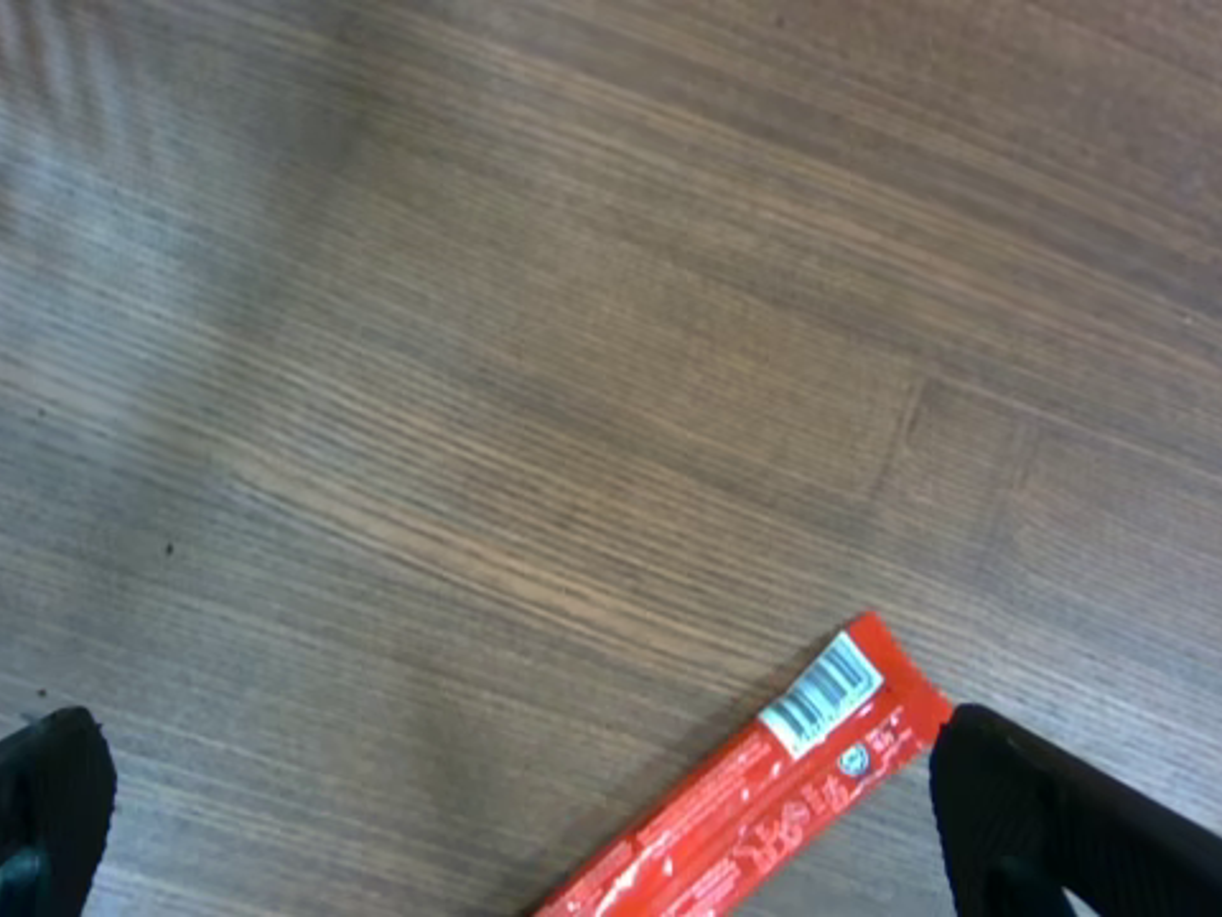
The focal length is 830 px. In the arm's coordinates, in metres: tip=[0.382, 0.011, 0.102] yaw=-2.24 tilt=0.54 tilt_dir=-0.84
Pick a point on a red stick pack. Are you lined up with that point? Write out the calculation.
Red stick pack: pixel (861, 714)
Spot straight below the gripper: (478, 625)
Gap right in the picture ≈ 0.098 m
Gap up in the picture ≈ -0.022 m
Picture right, in the arm's axes = (cos(yaw), sin(yaw)) = (cos(-2.24), sin(-2.24)) = (-0.620, -0.784)
Picture up, in the arm's axes = (-sin(yaw), cos(yaw)) = (0.784, -0.620)
Move = gap right × picture right + gap up × picture up = 0.098 × (-0.620, -0.784) + (-0.022) × (0.784, -0.620) = (-0.078, -0.063) m
New position = tip + move = (0.382, 0.011) + (-0.078, -0.063) = (0.304, -0.052) m
Length of the move = √((-0.078)² + (-0.063)²) = 0.100 m
Lined up (within 0.02 m)? 0.100 ≥ 0.02, so no
